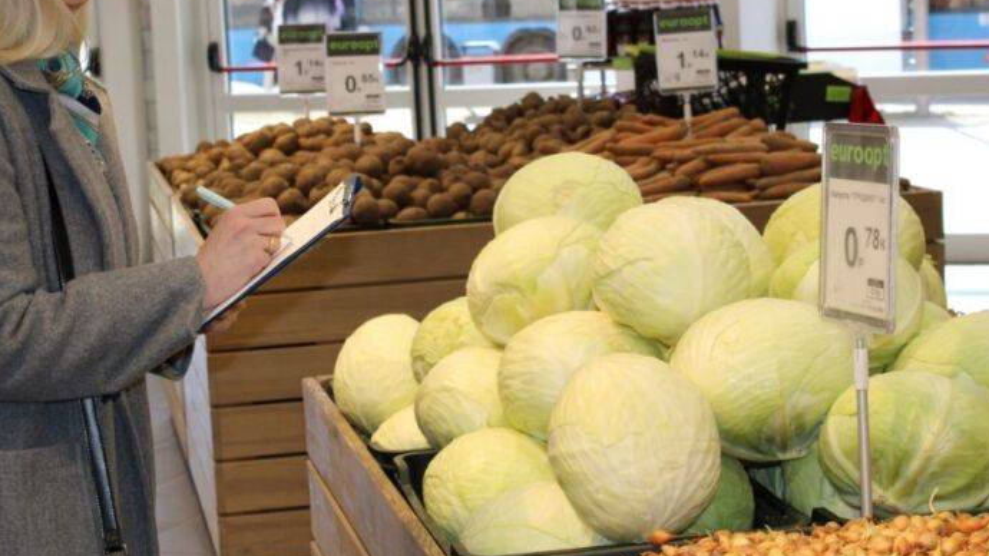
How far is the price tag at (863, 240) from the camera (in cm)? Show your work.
Edge pixels: (861, 124), (855, 324)
Physical size: about 22.4 cm
Size in the image = sqrt((861 - 855)^2 + (324 - 124)^2) = 200 px
Focal length: about 1650 px
Distance from the camera = focal length * physical size / size in the image = 1650 * 22.4 / 200 = 184.8 cm
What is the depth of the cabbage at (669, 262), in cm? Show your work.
Edge pixels: (591, 270), (767, 270)
Physical size: about 23.9 cm
Size in the image = 767 - 591 = 176 px
Distance from the camera = focal length * physical size / size in the image = 1650 * 23.9 / 176 = 224.1 cm
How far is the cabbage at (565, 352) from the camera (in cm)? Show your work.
Edge pixels: (503, 424), (630, 330)
Physical size: about 21.2 cm
Size in the image = sqrt((630 - 503)^2 + (424 - 330)^2) = 158 px
Distance from the camera = focal length * physical size / size in the image = 1650 * 21.2 / 158 = 221.4 cm
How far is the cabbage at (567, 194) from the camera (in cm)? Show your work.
Edge pixels: (494, 200), (640, 192)
Physical size: about 25.1 cm
Size in the image = sqrt((640 - 494)^2 + (200 - 192)^2) = 146 px
Distance from the camera = focal length * physical size / size in the image = 1650 * 25.1 / 146 = 283.7 cm
